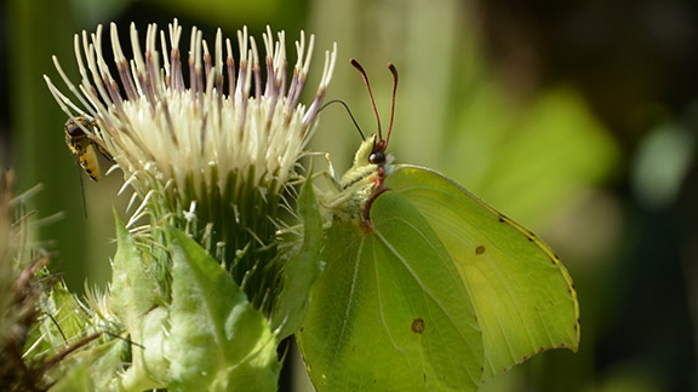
- For the spot at (x=193, y=306) and the spot at (x=428, y=361), which is farther from the camera? Return JSON.
- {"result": "spot at (x=428, y=361)"}
- Estimate the camera's range to the pale thistle floret near (x=196, y=108). Measure in centimeters. Return JSON.
- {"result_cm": 22.7}
- Taking 60 centimetres as the threshold, is the spot at (x=381, y=326) beyond it from the camera? Return JSON.
- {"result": false}
